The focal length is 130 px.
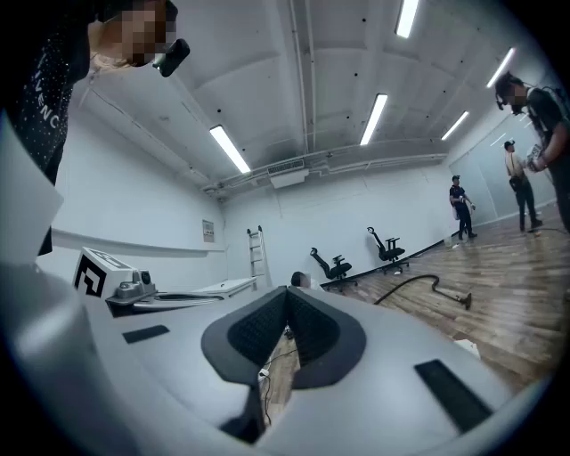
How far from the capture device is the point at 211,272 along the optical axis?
124.27 inches

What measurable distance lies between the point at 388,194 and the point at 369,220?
3.740ft

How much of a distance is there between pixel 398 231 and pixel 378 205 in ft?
3.223

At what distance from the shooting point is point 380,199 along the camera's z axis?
3.557m

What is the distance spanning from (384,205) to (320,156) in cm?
239.1

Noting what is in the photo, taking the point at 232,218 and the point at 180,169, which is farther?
the point at 232,218

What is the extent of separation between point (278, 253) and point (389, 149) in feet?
16.280

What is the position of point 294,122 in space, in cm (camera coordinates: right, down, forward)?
(15.6, -221.5, 251.0)

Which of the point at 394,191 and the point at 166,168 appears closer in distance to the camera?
the point at 166,168

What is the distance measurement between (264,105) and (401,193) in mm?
4468

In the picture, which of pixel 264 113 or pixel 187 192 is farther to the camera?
pixel 187 192

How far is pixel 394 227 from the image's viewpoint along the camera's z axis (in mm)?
3320

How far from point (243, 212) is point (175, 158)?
2.423 m

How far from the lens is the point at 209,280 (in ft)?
9.847

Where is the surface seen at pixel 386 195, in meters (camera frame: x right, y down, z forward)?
(3.038, -0.893, 3.549)

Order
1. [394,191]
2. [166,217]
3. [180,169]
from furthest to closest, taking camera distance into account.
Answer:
1. [394,191]
2. [180,169]
3. [166,217]

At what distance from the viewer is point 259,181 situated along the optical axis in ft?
13.531

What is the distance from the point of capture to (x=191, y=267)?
2.583 m

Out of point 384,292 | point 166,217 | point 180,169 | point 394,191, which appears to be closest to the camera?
point 384,292

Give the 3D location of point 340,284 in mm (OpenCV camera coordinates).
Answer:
(1303, 1463, 2996)

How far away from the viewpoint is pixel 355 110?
97.82 inches

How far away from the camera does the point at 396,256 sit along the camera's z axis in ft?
8.777

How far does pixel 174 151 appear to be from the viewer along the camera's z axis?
6.559 ft
